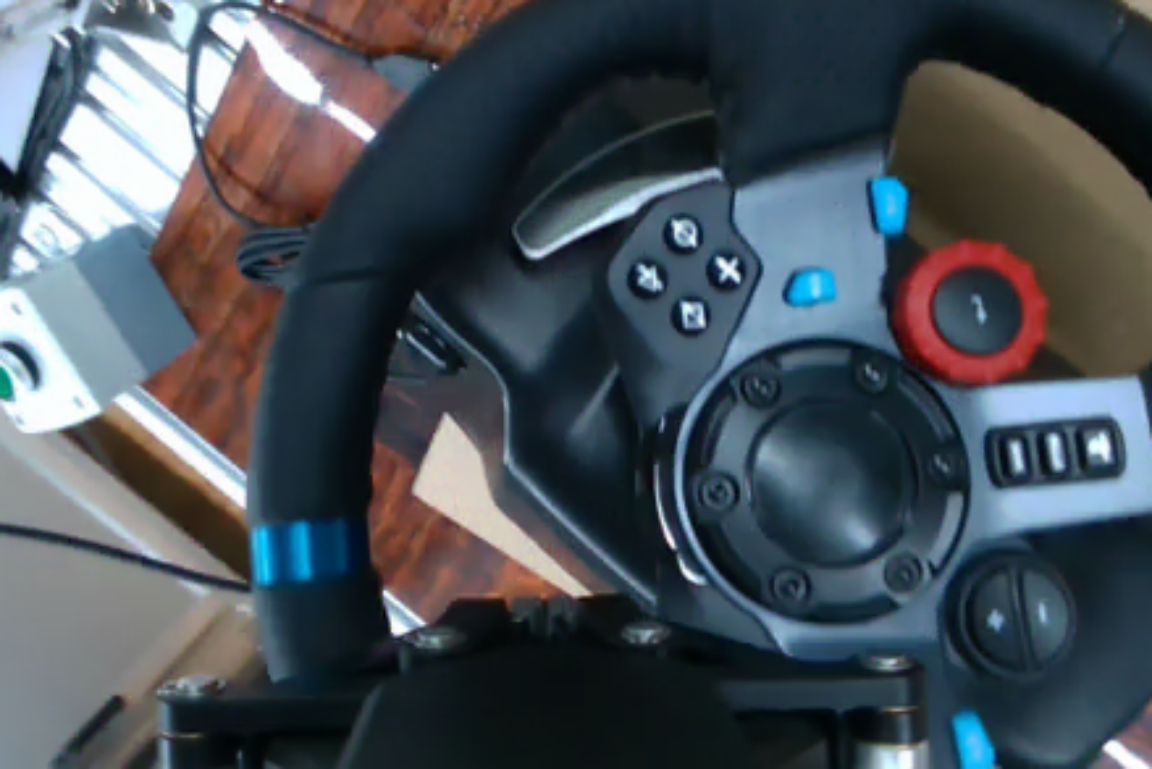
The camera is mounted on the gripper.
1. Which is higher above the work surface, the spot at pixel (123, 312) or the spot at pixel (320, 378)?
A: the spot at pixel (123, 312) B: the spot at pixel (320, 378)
B
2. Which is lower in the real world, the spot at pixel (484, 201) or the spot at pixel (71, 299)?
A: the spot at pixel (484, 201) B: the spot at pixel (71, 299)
B
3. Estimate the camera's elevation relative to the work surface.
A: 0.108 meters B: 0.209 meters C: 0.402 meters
C
